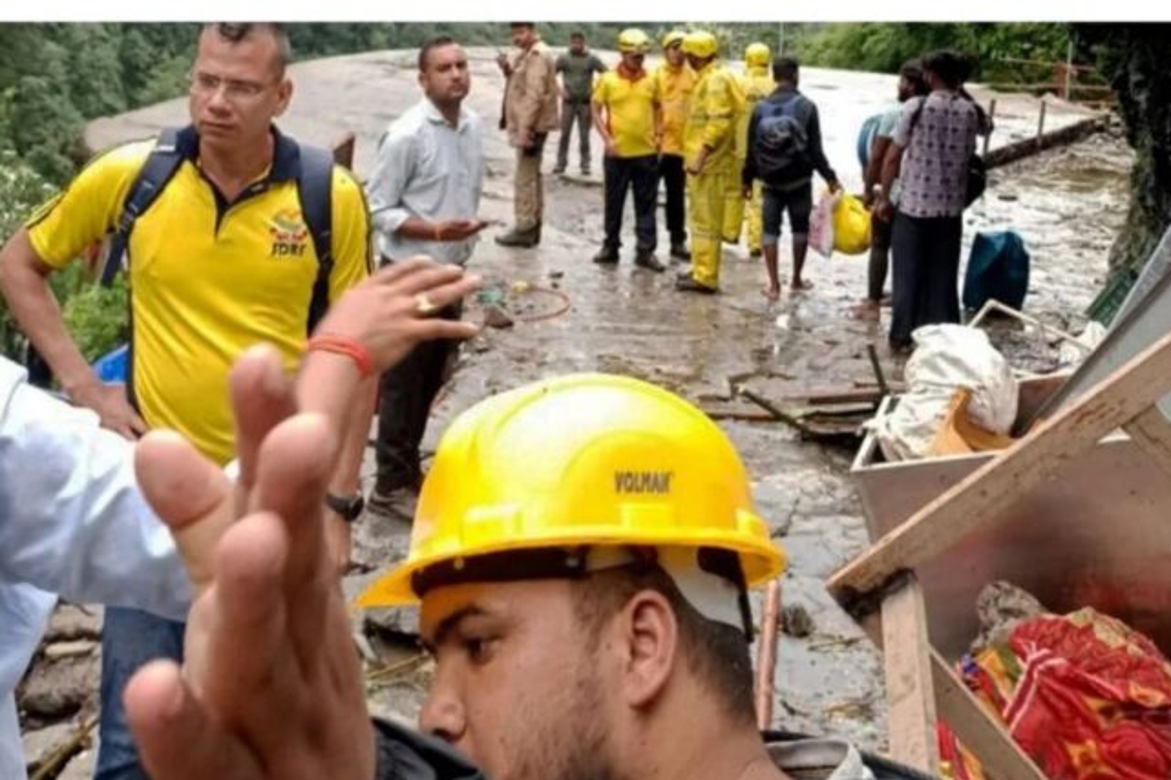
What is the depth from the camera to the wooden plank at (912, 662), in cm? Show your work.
Opposite edges: (907, 574), (920, 769)
True span across the line of sight ≈ 37.9 cm
Span in the image = √((920 − 907)² + (769 − 574)²) = 195 px
Focal length ≈ 1540 px
Distance = focal length × true span / span in the image = 1540 × 37.9 / 195 = 299.3 cm
